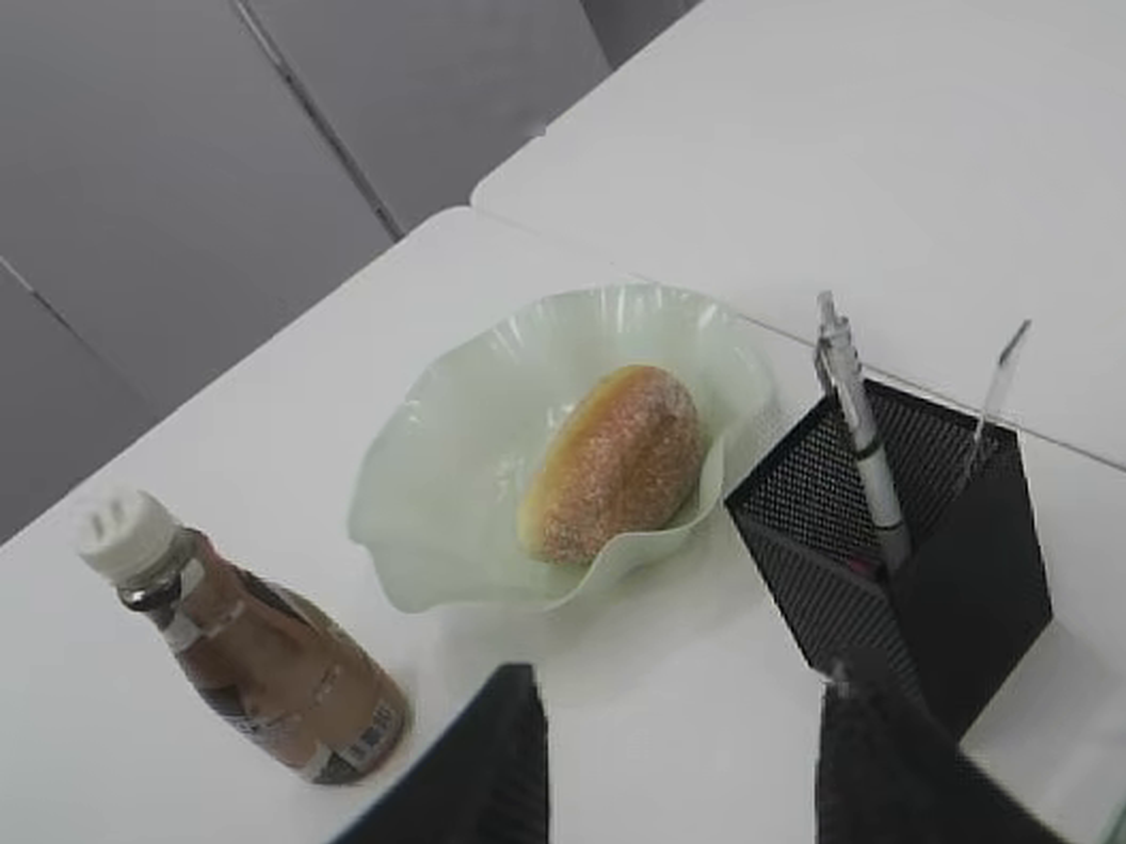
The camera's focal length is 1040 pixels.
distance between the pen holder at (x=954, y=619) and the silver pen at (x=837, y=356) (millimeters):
98
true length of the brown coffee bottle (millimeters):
162
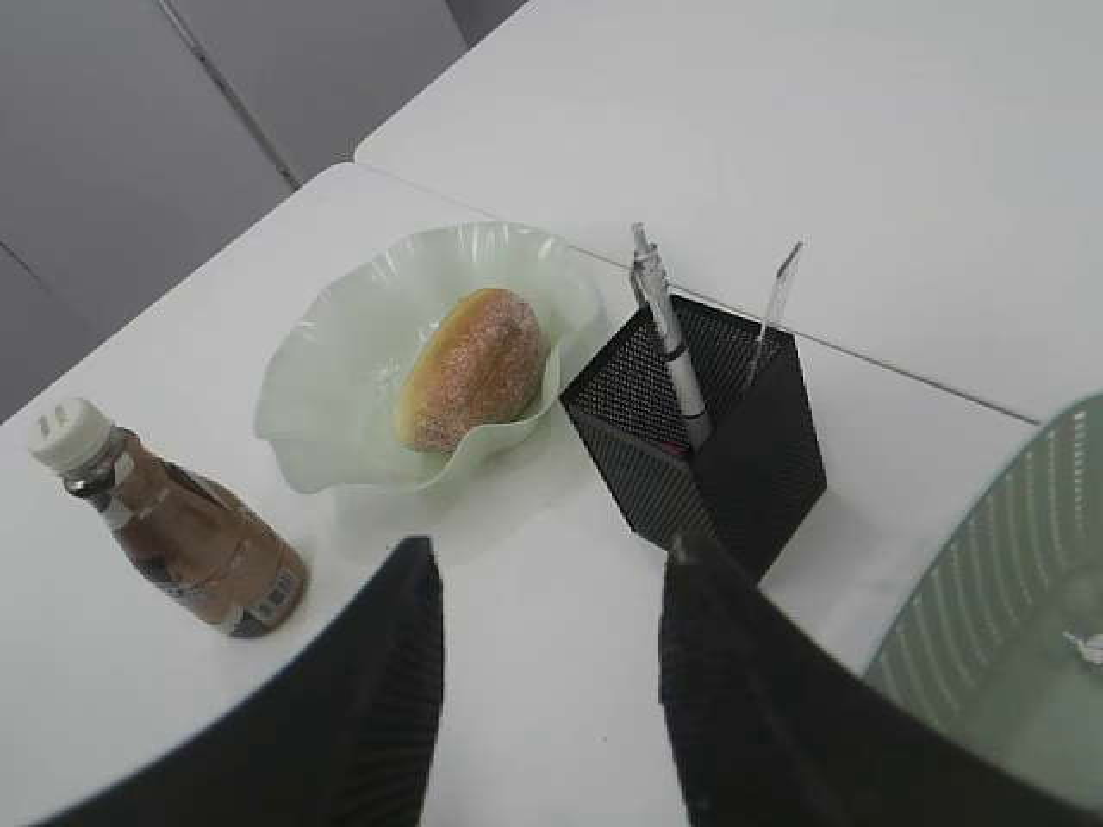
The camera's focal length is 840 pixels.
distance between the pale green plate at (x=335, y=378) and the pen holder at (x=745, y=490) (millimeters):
313
